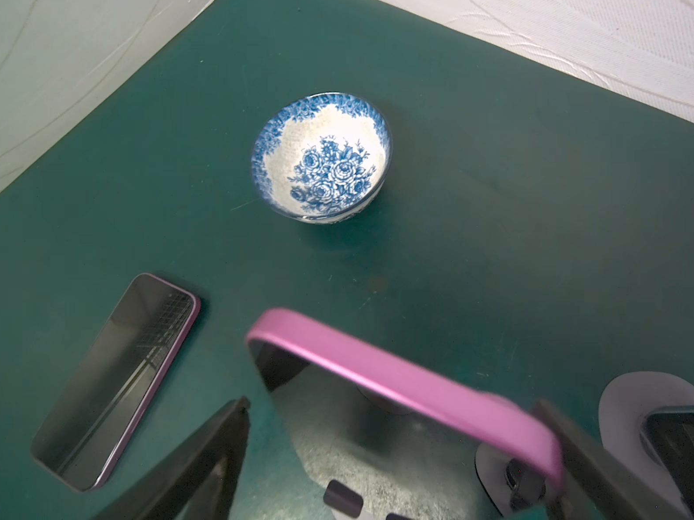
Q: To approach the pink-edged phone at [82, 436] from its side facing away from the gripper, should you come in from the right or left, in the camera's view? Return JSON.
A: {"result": "left"}
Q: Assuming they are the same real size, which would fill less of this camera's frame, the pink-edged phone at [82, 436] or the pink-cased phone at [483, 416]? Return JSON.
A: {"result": "the pink-edged phone"}
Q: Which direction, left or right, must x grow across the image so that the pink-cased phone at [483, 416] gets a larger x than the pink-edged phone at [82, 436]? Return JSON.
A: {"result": "right"}
